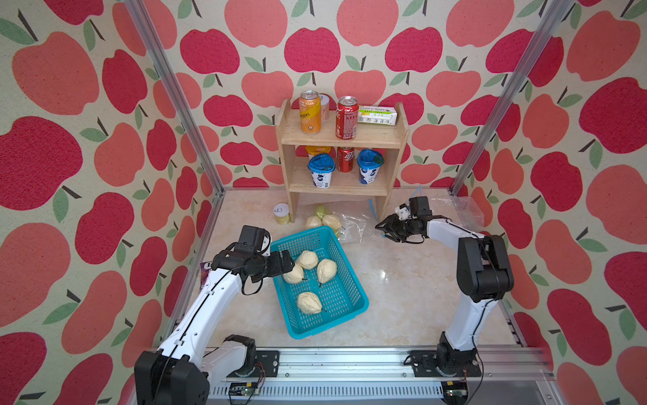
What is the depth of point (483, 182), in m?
1.061
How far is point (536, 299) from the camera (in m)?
0.779
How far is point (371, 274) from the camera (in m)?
0.956
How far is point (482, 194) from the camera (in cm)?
104.4
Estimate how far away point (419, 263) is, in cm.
97.6
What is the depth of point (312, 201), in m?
1.187
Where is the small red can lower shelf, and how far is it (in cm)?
(344, 156), 92.2 cm
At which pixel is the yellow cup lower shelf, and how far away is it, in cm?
(311, 151), 93.2 cm
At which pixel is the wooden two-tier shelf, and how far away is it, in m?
(346, 184), 0.955 m
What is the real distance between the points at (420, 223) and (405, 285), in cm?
28.5
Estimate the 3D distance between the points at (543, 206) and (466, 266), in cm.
44.5
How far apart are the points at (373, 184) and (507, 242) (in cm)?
53.0
